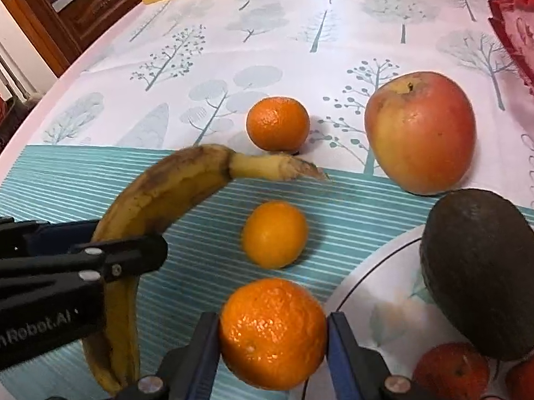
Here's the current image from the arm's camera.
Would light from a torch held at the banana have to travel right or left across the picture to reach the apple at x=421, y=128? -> right
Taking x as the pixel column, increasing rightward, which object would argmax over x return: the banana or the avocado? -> the avocado
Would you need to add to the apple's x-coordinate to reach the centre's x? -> no
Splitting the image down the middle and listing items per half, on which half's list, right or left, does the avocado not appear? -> left
